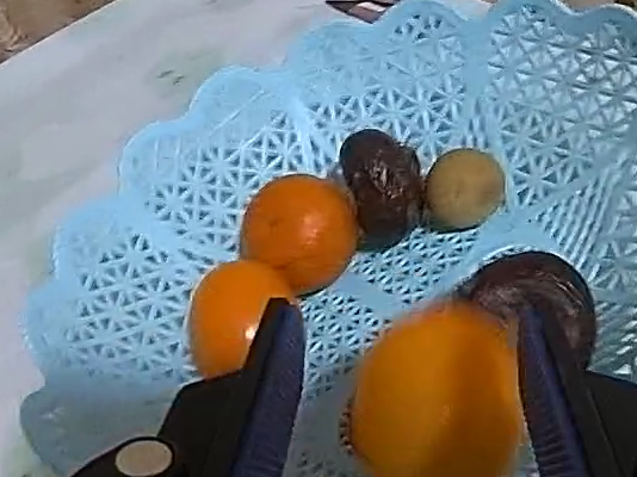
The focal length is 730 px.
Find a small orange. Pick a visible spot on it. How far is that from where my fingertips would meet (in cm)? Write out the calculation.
Where the fingertips would meet: at (411, 341), depth ≈ 12.9 cm
Small orange: at (302, 224), depth ≈ 22.8 cm
Ahead = object depth − fingertip depth = 22.8 − 12.9 = 9.9 cm
Right of the fingertips ≈ -3.3 cm
Down from the fingertips ≈ -1.0 cm
Distance = √(ahead² + right² + down²) = √(9.9² + (-3.3)² + (-1.0)²) = 10.5 cm
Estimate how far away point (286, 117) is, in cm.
27.7
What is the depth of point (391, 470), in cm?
14.2
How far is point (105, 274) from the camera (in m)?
0.225
